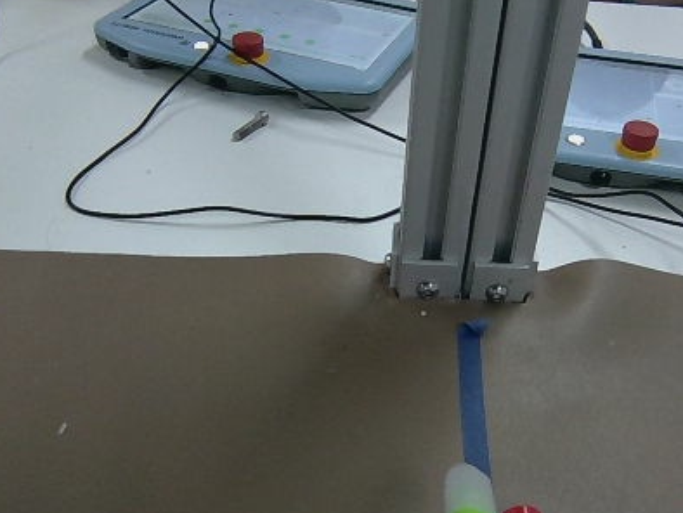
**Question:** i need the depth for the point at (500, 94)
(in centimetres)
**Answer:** 31.3 cm

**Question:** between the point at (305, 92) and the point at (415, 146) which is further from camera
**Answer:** the point at (305, 92)

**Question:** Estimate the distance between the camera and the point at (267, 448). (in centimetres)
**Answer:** 31.3 cm

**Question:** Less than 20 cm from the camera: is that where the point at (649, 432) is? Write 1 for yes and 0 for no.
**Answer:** 0

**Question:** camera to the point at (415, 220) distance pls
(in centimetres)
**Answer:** 35.1 cm

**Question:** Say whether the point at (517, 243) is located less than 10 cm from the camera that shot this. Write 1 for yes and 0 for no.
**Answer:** 0

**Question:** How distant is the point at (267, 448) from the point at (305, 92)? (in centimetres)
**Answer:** 46.2 cm

